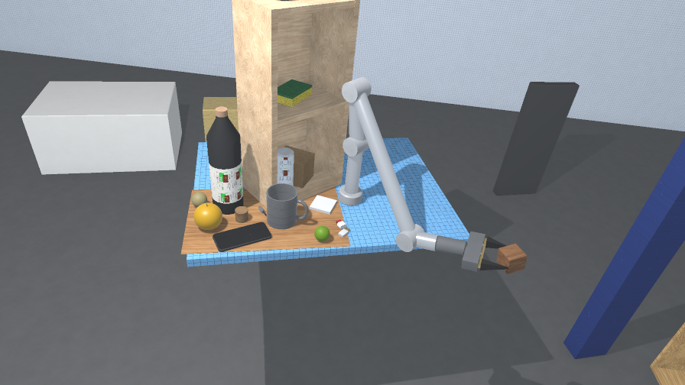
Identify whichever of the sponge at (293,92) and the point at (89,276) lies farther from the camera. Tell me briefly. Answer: The point at (89,276), by depth.
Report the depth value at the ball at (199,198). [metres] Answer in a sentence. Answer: Its depth is about 1.30 m.
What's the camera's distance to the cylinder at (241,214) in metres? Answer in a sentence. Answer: I'd say 1.27 m.
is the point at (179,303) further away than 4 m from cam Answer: no
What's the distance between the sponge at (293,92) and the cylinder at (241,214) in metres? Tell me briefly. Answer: About 0.37 m.
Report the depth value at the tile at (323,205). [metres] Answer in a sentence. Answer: I'd estimate 1.38 m.
